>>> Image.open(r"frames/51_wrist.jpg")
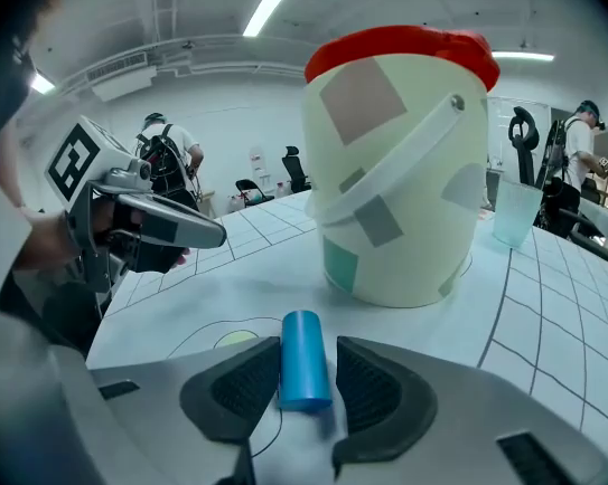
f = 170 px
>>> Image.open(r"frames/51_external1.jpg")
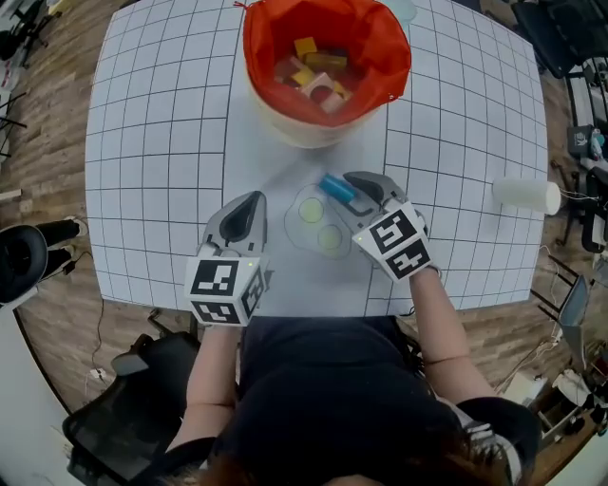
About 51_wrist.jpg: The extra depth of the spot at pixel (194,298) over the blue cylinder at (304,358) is 0.104 meters.
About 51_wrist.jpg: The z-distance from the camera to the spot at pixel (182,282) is 0.234 meters.
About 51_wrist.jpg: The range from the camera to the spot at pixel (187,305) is 0.182 meters.
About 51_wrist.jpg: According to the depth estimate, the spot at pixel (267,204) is 0.607 meters from the camera.
